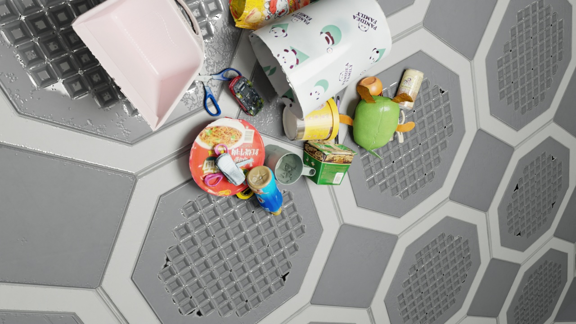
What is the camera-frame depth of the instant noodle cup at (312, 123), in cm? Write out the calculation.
Opposite edges: (282, 119), (339, 119)
True size parallel to the image plane ~ 14.8 cm
Apparent size = 339 - 282 = 57 px
Focal length ~ 410 px
Distance from the camera = focal length * true size / apparent size = 410 * 14.8 / 57 = 106.5 cm
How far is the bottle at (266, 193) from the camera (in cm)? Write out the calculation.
Opposite edges: (255, 166), (275, 215)
True size parallel to the image plane ~ 13.4 cm
Apparent size = sqrt((275 - 255)**2 + (215 - 166)**2) = 53 px
Distance from the camera = focal length * true size / apparent size = 410 * 13.4 / 53 = 103.7 cm
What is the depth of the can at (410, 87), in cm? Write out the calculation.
Opposite edges: (415, 69), (401, 108)
True size parallel to the image plane ~ 12.6 cm
Apparent size = sqrt((415 - 401)**2 + (108 - 69)**2) = 41 px
Distance from the camera = focal length * true size / apparent size = 410 * 12.6 / 41 = 126.0 cm
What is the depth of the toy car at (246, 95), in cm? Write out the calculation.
Opposite edges: (233, 77), (258, 112)
True size parallel to the image plane ~ 10.3 cm
Apparent size = sqrt((258 - 233)**2 + (112 - 77)**2) = 43 px
Distance from the camera = focal length * true size / apparent size = 410 * 10.3 / 43 = 98.2 cm
